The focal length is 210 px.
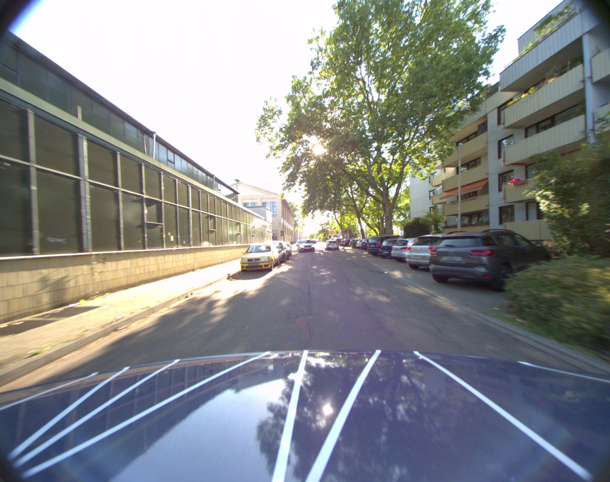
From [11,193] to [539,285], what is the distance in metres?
10.5

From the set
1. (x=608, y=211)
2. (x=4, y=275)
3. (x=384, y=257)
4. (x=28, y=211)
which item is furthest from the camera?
(x=384, y=257)

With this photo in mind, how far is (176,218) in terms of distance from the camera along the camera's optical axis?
31.1 feet

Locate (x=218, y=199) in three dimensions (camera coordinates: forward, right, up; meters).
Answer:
(14.05, -5.75, 2.87)

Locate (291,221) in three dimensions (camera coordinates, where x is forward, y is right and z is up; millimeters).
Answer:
(74114, -5050, 7426)

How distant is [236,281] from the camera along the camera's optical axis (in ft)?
30.9

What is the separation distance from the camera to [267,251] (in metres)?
12.7

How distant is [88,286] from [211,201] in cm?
849

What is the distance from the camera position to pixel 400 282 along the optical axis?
8.33m

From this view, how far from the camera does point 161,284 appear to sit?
26.6 feet

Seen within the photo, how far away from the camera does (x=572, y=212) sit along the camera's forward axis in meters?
8.28

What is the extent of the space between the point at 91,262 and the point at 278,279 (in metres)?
5.99

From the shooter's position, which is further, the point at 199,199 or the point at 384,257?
the point at 384,257

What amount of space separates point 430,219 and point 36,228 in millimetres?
31972

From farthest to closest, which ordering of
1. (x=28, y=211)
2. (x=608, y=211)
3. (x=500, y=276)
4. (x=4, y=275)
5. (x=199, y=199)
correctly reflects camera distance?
(x=199, y=199) → (x=608, y=211) → (x=500, y=276) → (x=28, y=211) → (x=4, y=275)

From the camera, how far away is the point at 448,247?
21.1 feet

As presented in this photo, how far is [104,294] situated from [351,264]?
1162 centimetres

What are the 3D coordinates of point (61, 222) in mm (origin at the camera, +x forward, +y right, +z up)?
(5067, -5784, 492)

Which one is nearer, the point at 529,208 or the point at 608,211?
the point at 608,211

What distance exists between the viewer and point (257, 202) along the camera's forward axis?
4568cm

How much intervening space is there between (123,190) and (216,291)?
4.36 m

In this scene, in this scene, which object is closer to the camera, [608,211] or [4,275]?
[4,275]

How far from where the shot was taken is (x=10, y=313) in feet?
13.4
